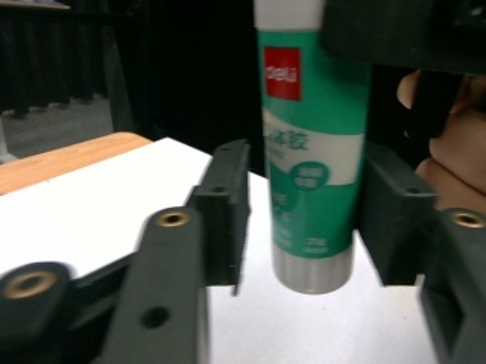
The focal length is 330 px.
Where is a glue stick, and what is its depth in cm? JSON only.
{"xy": [312, 152], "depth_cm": 8.4}
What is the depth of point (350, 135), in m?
0.083
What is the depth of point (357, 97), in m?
0.086
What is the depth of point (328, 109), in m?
0.079
